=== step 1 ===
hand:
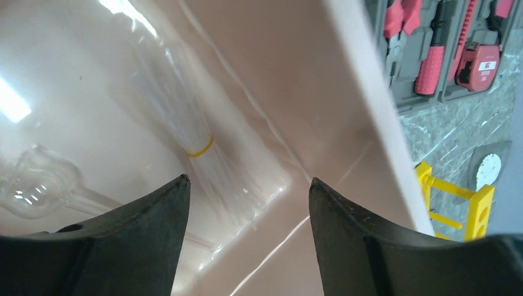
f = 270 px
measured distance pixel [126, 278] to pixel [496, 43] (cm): 46.9
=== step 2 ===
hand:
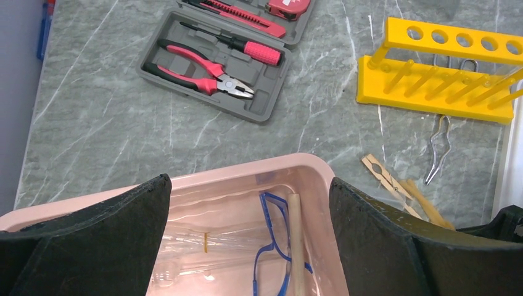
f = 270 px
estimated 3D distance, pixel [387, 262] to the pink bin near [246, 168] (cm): 15.9
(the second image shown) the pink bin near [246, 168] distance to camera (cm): 22.9
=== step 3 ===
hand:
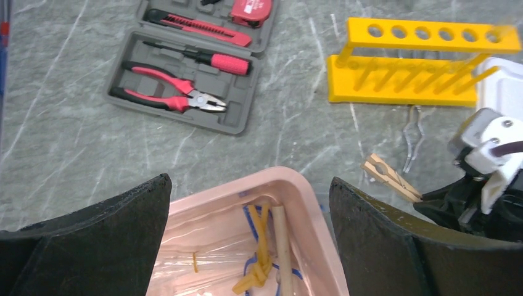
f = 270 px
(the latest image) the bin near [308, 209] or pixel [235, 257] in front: bin near [308, 209]
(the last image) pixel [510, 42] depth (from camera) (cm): 34.7
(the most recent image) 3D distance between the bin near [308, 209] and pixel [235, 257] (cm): 16.4
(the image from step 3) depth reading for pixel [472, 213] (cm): 23.6
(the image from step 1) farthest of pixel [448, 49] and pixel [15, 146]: pixel [448, 49]
